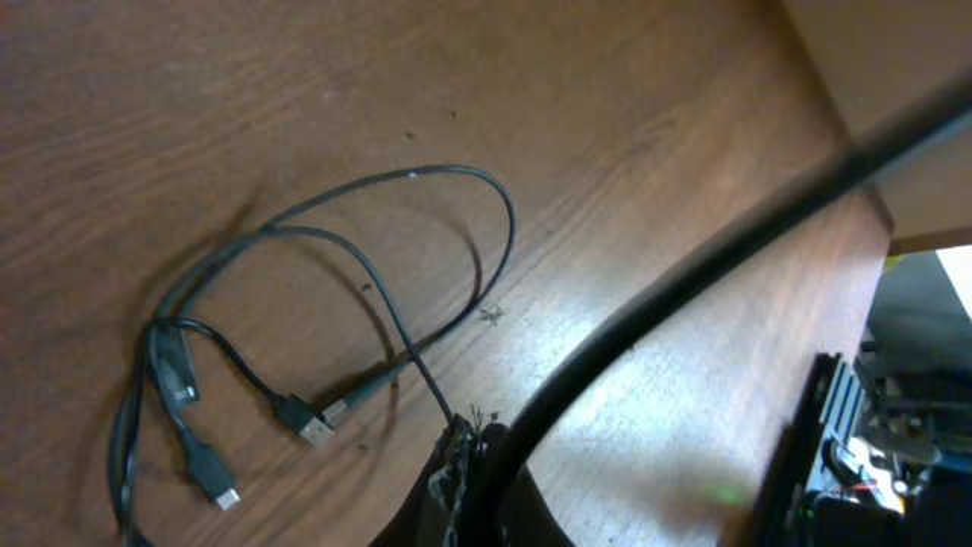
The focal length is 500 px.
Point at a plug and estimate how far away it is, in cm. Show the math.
Position in the image: (295, 415)
Opposite edges: (281, 400), (324, 443)
Apparent size = √((324 − 281)² + (443 − 400)²) = 61 px
Physical size ≈ 3.2 cm
Depth = focal length × physical size / apparent size = 500 × 3.2 / 61 = 26.2 cm
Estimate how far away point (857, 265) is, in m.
0.646
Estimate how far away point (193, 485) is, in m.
0.223
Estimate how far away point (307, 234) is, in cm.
27.0
